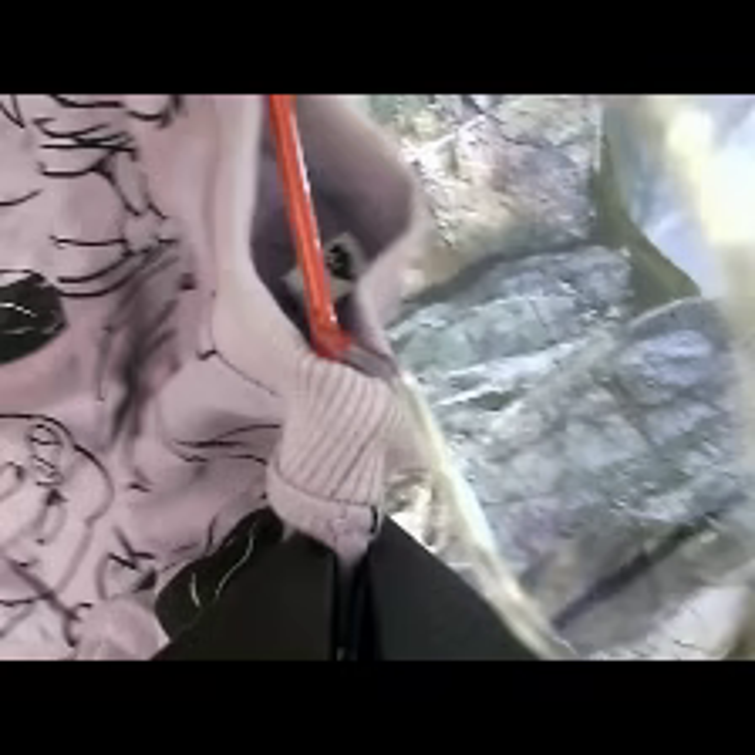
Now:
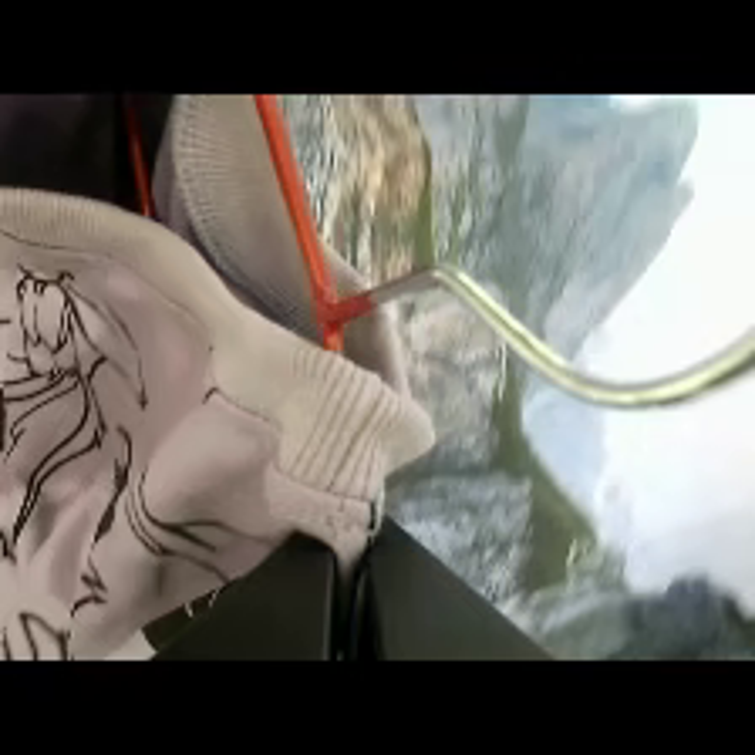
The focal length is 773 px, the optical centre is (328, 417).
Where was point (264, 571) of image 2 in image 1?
on the gripper
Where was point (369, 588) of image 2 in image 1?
on the gripper
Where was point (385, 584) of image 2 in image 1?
on the gripper
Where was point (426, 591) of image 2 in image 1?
on the gripper
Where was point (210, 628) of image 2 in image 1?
on the gripper
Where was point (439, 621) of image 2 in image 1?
on the gripper
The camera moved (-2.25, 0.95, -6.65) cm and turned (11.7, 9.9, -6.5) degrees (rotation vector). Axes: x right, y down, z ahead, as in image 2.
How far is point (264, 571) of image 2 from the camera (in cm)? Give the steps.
In image 1: it moves with the camera, so can't triangulate
Depth by eye ≈ 12.7 cm
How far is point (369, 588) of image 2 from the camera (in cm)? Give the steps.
In image 1: it moves with the camera, so can't triangulate
Depth by eye ≈ 12.8 cm
